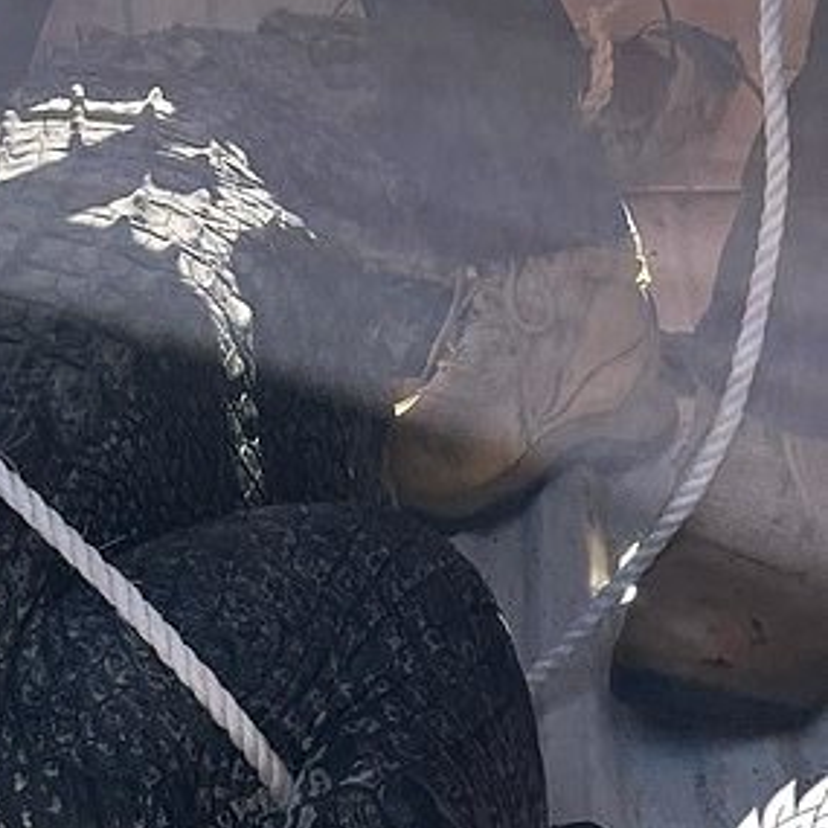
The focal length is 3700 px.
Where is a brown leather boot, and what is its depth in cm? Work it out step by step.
Position in the image: (530, 382)
Edge pixels: (399, 498), (646, 280)
Size in the image = sqrt((646 - 399)^2 + (498 - 280)^2) = 329 px
Physical size ≈ 17.0 cm
Depth = focal length * physical size / size in the image = 3700 * 17.0 / 329 = 191.2 cm
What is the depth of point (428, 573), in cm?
153.7
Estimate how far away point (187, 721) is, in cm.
144.3
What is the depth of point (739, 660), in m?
1.698
